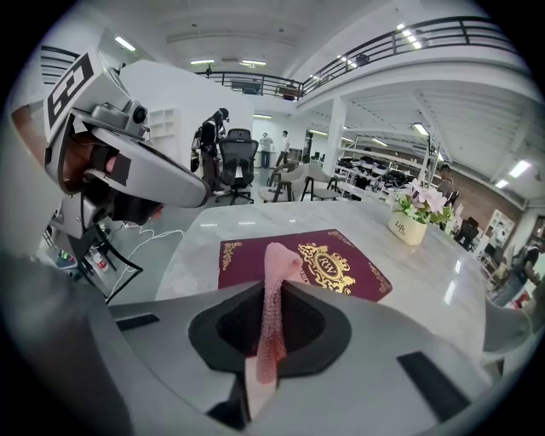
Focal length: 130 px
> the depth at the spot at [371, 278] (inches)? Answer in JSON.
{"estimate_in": 5.7}
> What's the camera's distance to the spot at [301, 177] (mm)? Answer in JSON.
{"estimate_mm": 1269}
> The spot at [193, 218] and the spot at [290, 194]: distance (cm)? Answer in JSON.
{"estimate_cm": 134.7}
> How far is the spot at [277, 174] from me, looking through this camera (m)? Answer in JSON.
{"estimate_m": 1.612}
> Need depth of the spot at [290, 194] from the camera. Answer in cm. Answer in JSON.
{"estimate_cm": 126.0}
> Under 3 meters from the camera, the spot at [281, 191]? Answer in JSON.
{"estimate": true}
